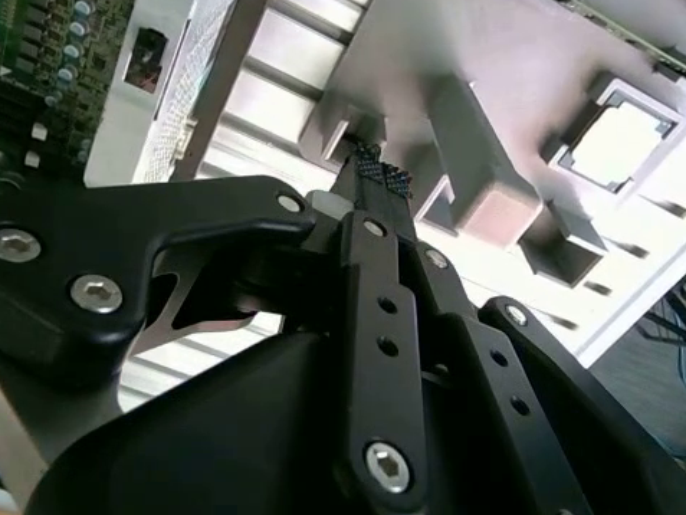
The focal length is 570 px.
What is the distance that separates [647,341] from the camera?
158.2 centimetres

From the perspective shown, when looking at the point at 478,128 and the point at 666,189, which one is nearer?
the point at 478,128

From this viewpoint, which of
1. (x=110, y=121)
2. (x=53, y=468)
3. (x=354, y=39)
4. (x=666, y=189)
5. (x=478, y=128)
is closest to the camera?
(x=53, y=468)

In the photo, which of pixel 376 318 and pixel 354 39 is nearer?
pixel 376 318

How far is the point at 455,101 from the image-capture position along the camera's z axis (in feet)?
1.051

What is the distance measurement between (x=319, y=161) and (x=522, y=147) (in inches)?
5.17

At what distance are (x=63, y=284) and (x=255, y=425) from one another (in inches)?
1.18

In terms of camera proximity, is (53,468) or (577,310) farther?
(577,310)

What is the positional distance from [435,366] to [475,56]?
27.6cm

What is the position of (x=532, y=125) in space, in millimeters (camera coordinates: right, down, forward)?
(119, -83, 358)

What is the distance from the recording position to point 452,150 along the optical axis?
292 mm

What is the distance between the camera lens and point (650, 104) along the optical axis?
1.106ft

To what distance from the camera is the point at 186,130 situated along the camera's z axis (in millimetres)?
333

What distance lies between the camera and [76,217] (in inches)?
3.23

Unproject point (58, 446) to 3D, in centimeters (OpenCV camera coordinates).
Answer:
(-3.3, 2.2, 6.5)

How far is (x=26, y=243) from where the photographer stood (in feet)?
0.243

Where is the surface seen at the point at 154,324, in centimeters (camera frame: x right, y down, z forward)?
(-3.2, 1.1, 9.6)

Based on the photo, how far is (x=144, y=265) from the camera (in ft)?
0.264

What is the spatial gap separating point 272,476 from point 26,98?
1.121 ft

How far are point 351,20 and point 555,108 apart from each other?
5.40 inches

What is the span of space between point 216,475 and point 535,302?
1.386 ft

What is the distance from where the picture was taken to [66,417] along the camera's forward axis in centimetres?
6.9

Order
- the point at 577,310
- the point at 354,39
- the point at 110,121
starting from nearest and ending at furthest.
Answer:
the point at 110,121
the point at 354,39
the point at 577,310
